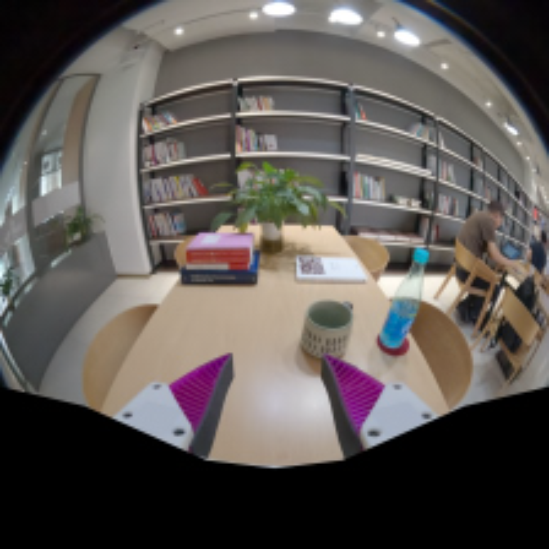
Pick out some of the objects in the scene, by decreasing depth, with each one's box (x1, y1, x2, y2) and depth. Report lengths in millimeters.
- wooden chair: [343, 235, 390, 282], 1075 mm
- wooden chair: [174, 235, 194, 270], 924 mm
- green potted plant: [211, 162, 346, 250], 734 mm
- white booklet: [297, 255, 368, 284], 726 mm
- book: [181, 252, 260, 284], 652 mm
- green ceramic mug: [301, 301, 353, 358], 464 mm
- red coaster: [377, 336, 409, 355], 404 mm
- clear water bottle: [380, 248, 429, 350], 361 mm

